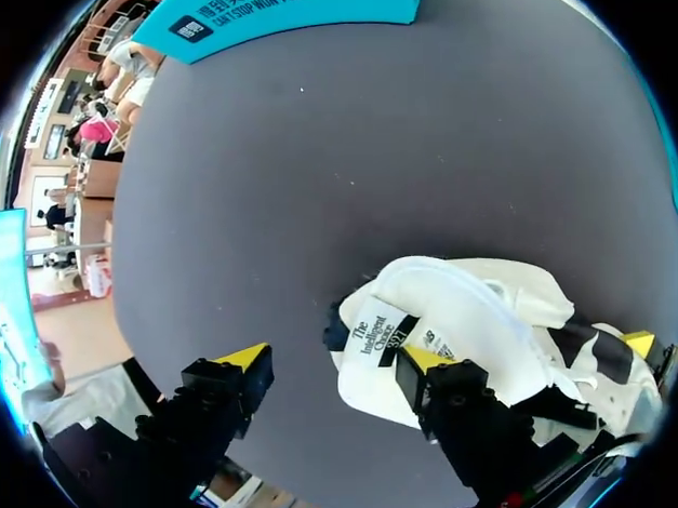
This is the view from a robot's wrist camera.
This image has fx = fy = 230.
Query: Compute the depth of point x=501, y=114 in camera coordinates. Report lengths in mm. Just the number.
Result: 110
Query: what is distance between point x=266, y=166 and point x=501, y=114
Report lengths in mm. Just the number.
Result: 189
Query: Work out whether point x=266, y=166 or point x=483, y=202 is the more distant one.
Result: point x=266, y=166
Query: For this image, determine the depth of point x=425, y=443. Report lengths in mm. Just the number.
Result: 141
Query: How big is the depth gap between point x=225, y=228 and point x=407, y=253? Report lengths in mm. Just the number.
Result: 51
